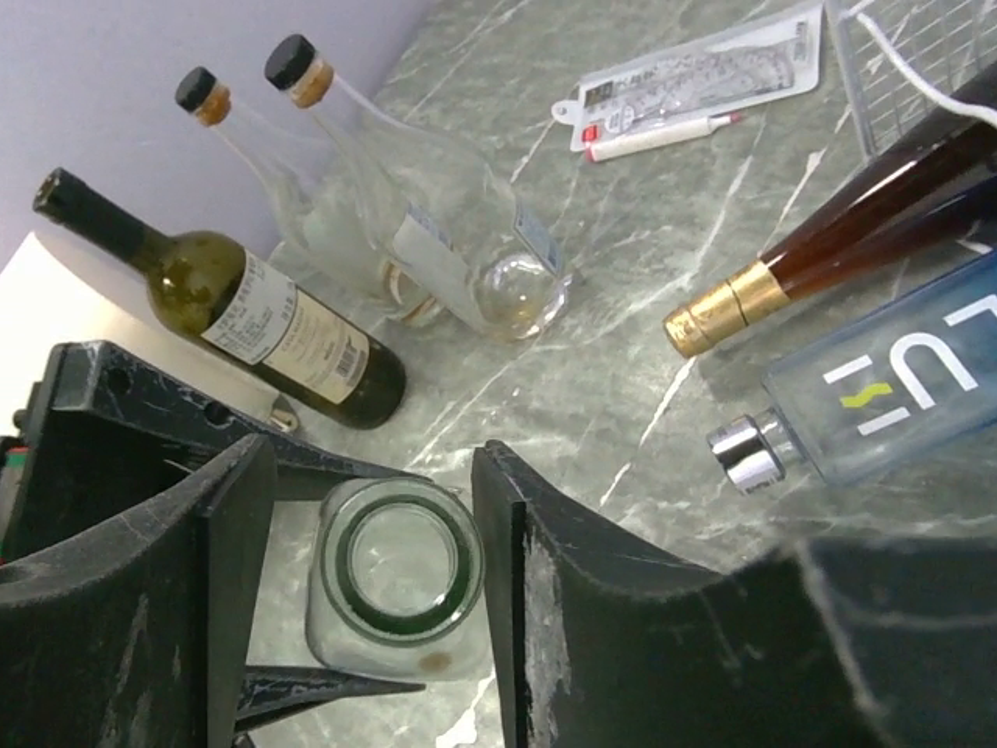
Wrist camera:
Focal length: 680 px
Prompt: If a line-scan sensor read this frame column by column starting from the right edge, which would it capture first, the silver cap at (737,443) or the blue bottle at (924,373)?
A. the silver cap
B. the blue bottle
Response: B. the blue bottle

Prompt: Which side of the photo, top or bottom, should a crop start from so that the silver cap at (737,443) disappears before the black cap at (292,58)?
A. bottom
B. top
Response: A. bottom

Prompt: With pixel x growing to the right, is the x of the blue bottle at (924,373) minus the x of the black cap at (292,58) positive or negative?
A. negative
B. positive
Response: B. positive

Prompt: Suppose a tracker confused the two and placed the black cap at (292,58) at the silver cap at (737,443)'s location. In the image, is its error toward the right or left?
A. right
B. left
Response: A. right

